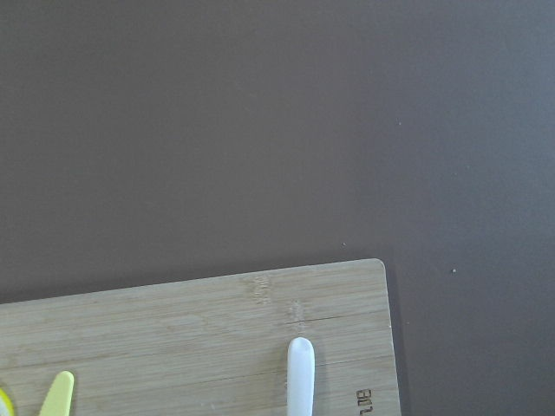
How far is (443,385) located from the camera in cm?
28.9

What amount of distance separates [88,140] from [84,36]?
71 mm

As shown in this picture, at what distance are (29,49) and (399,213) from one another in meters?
0.276

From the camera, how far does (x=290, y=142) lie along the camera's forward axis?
283 mm

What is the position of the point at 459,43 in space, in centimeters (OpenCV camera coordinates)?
(13.2, -12.2, 29.4)

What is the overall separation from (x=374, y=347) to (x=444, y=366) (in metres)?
0.062

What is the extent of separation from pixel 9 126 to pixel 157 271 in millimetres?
137

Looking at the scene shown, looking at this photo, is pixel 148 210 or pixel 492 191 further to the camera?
pixel 492 191

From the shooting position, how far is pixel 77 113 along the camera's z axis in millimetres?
271

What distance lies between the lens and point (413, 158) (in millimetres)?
290

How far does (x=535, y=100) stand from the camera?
0.298m

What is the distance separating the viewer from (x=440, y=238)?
0.291m

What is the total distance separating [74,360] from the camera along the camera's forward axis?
0.254 metres

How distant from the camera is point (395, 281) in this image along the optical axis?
0.288m

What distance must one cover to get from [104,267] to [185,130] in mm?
107

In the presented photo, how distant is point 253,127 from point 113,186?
0.103 metres

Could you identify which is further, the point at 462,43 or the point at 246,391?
the point at 462,43

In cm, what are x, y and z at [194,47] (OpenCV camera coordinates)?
(-5.7, -11.3, 27.8)

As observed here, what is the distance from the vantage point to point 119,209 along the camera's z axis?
27.3 centimetres

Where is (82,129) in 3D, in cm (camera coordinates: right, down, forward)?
(-13.1, -5.4, 27.1)

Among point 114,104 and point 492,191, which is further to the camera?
point 492,191
